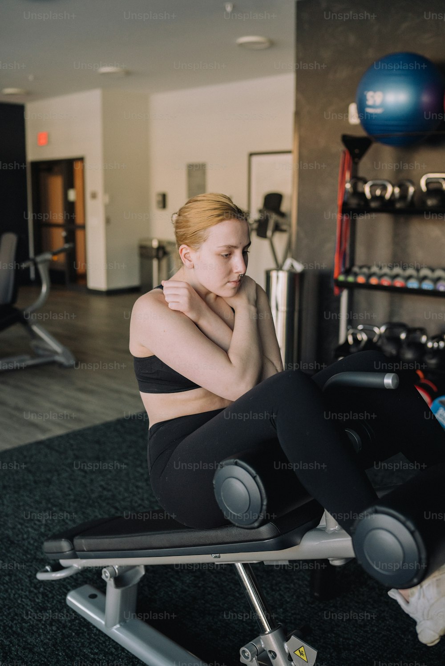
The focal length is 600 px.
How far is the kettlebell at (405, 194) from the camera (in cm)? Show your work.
Endpoints: (404, 180), (404, 209)
Physical size ≈ 14.5 cm
Apparent size = 209 - 180 = 29 px
Distance = focal length · physical size / apparent size = 600 · 14.5 / 29 = 300.0 cm
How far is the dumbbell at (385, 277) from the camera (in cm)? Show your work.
Endpoints: (385, 265), (385, 286)
Physical size ≈ 10.2 cm
Apparent size = 286 - 265 = 21 px
Distance = focal length · physical size / apparent size = 600 · 10.2 / 21 = 291.4 cm
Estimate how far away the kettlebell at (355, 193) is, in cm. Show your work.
Endpoints: (355, 176), (355, 209)
Physical size ≈ 16.4 cm
Apparent size = 209 - 176 = 33 px
Distance = focal length · physical size / apparent size = 600 · 16.4 / 33 = 298.2 cm
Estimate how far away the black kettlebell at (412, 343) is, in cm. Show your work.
Endpoints: (412, 327), (412, 362)
Physical size ≈ 17.6 cm
Apparent size = 362 - 327 = 35 px
Distance = focal length · physical size / apparent size = 600 · 17.6 / 35 = 301.7 cm
